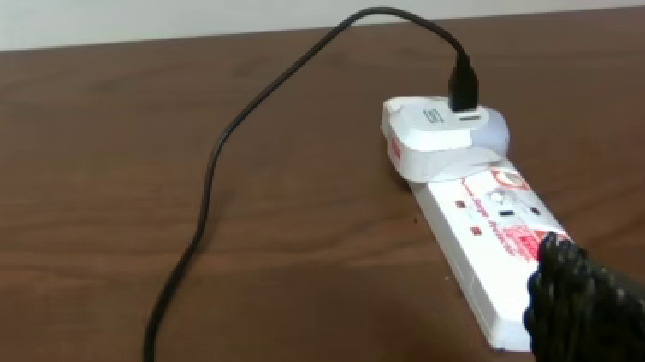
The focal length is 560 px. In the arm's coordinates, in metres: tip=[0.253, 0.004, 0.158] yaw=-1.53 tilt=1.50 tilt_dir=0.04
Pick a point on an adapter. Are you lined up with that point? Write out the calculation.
Adapter: pixel (443, 132)
Going straight down, the gripper lands: below the picture
Offset right in the picture ≈ 0.113 m
Offset up in the picture ≈ 0.217 m
Picture right, in the arm's axes = (cos(yaw), sin(yaw)) = (cos(-1.53), sin(-1.53)) = (0.041, -0.999)
Picture up, in the arm's axes = (-sin(yaw), cos(yaw)) = (0.999, 0.041)
Move = offset right · picture right + offset up · picture up = 0.113 · (0.041, -0.999) + 0.217 · (0.999, 0.041) = (0.221, -0.104) m
New position = tip + move = (0.253, 0.004) + (0.221, -0.104) = (0.474, -0.100) m
Length of the move = √(0.221² + (-0.104)²) = 0.244 m
Lined up (within 0.02 m)? 0.244 ≥ 0.02, so no
